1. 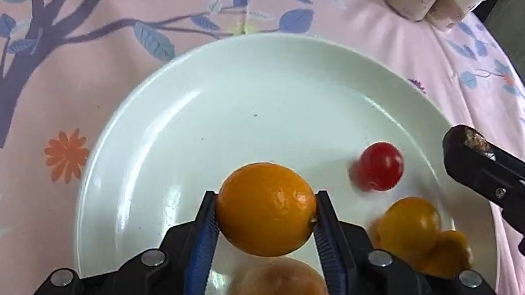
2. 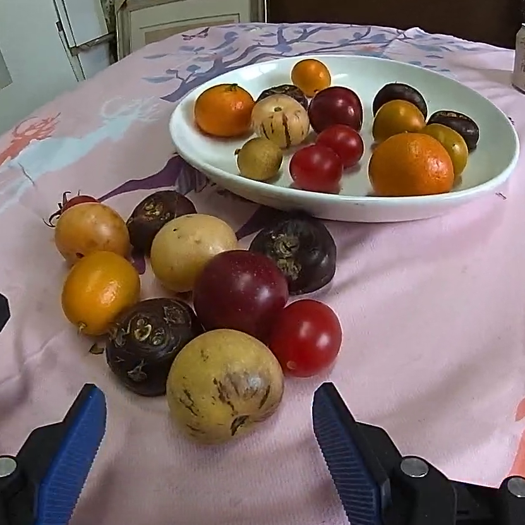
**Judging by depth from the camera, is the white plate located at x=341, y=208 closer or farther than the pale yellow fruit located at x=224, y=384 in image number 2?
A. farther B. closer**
A

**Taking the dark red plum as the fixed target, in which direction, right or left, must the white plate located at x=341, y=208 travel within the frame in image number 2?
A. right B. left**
B

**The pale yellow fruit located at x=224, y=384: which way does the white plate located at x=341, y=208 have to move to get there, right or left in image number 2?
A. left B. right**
A

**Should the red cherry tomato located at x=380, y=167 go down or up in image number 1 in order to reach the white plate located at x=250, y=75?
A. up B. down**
A

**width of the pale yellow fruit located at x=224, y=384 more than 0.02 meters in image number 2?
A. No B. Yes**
B

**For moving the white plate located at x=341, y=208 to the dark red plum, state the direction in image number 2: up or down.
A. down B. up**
A

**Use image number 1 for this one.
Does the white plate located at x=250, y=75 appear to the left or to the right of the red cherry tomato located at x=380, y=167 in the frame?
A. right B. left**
B

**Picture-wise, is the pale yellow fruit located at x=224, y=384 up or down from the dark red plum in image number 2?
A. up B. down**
B

